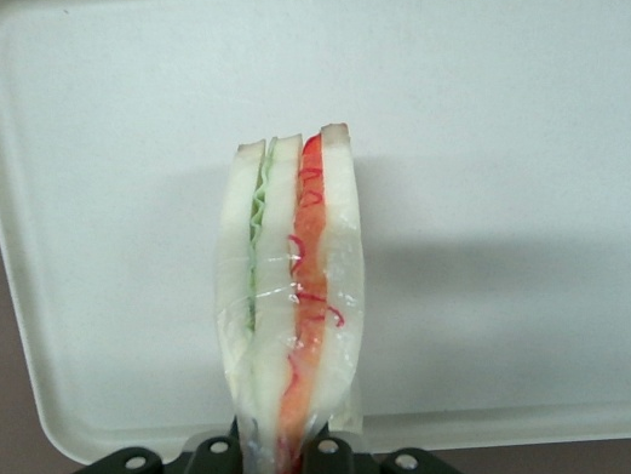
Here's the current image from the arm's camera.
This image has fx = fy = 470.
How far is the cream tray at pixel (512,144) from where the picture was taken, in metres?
0.248m
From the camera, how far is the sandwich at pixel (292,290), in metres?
0.142m
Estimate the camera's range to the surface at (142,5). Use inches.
9.6in
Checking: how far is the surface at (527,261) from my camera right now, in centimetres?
25.8cm
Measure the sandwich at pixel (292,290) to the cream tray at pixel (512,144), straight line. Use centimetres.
16.6cm
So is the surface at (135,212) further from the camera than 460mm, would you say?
no
